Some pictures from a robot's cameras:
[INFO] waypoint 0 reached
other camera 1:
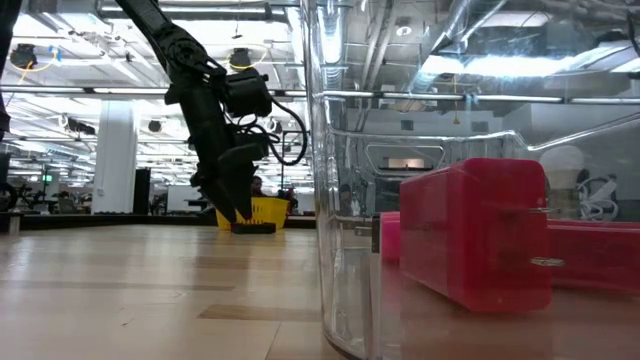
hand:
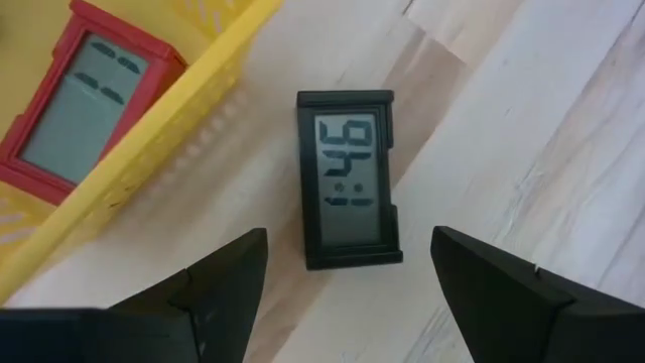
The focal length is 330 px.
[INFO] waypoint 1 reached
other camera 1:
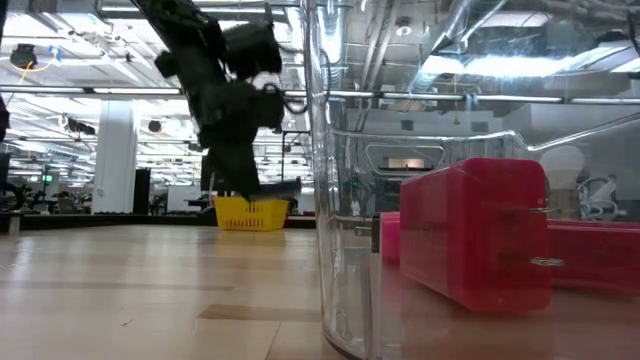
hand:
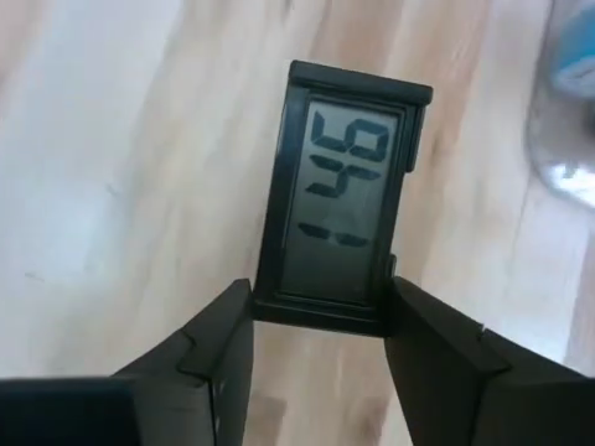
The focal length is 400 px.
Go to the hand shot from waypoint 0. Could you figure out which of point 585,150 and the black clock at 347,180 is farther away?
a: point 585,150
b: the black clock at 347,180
a
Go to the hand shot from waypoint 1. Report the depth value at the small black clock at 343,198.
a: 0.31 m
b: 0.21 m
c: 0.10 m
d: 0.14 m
c
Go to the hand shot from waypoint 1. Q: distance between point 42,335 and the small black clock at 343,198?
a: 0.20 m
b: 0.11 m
b
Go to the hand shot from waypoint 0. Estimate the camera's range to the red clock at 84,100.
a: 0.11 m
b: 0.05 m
a
